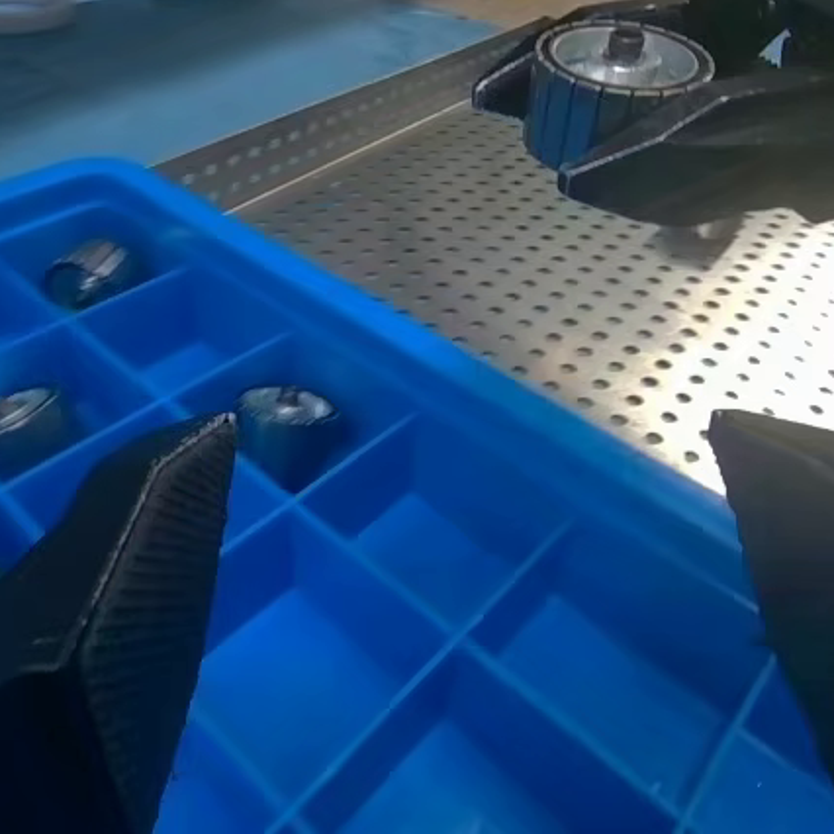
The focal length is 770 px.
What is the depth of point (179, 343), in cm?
29.2
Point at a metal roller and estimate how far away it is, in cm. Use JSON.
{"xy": [600, 75], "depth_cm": 15.8}
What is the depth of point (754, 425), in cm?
9.2
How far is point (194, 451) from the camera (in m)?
0.09
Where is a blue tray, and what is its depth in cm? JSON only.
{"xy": [492, 629], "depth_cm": 19.2}
